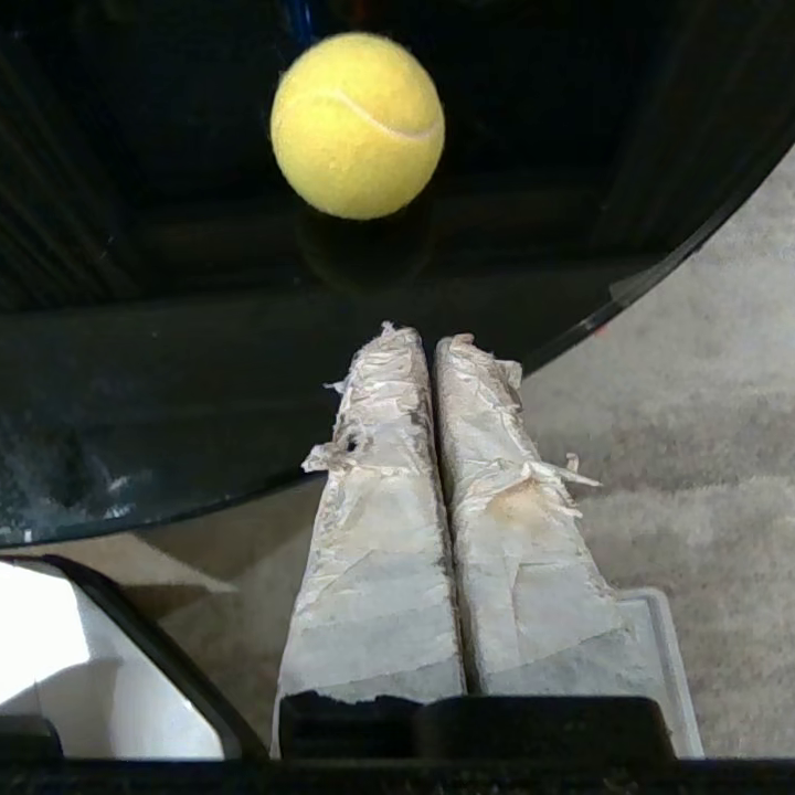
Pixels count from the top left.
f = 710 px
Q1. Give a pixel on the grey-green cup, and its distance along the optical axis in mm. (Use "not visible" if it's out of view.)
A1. not visible

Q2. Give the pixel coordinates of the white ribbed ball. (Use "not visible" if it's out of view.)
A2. not visible

